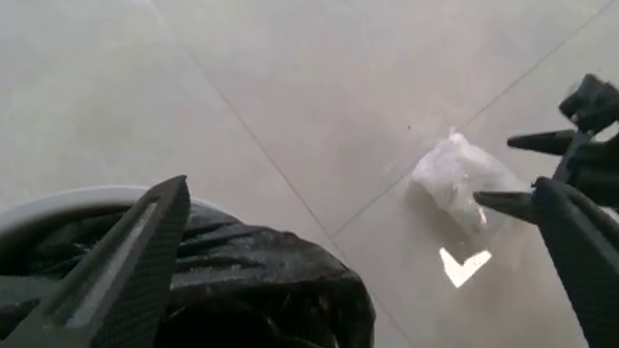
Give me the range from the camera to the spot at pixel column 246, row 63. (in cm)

53.0 centimeters

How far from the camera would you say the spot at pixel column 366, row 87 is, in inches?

22.1 inches

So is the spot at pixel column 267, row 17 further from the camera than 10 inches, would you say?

yep

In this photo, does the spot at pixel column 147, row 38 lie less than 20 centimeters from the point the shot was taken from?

nope

